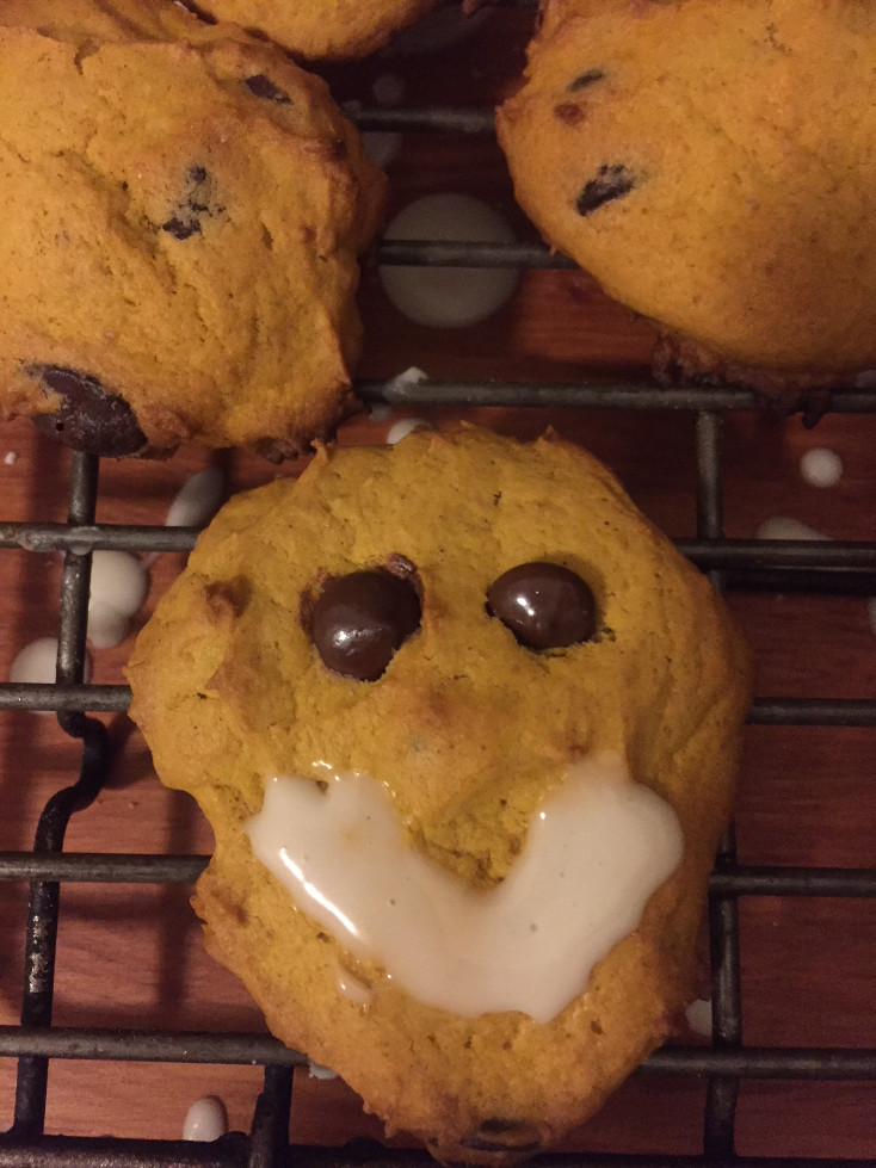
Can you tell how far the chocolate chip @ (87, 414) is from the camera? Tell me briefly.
The camera is 12.8cm from the chocolate chip @ (87, 414).
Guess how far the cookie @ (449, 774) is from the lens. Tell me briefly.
Depth: 11.6cm.
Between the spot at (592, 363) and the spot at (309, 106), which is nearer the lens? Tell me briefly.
Looks like the spot at (309, 106).
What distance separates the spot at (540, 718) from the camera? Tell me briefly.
The depth is 11.7cm.
